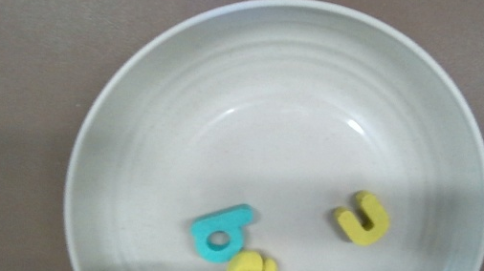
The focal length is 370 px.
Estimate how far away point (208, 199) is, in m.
0.190
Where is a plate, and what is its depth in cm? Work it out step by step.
Location: (282, 107)
Opposite edges: (71, 259), (478, 131)
Span in the image = sqrt((478 - 71)**2 + (259 - 131)**2) = 427 px
Real span ~ 19.6 cm
Depth = focal length * real span / span in the image = 370 * 19.6 / 427 = 17.0 cm
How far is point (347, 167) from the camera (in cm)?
18.9
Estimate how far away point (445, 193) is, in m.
0.185
